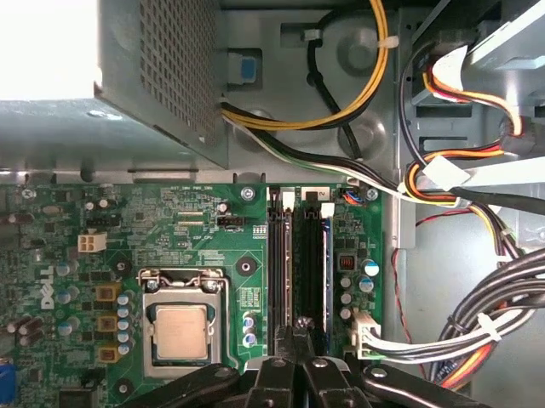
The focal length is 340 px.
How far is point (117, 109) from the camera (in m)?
0.067
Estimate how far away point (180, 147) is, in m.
0.119
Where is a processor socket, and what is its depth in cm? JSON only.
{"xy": [180, 326], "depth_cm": 19.6}
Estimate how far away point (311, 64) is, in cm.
20.5
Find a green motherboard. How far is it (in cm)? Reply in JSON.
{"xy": [77, 213], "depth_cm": 20.2}
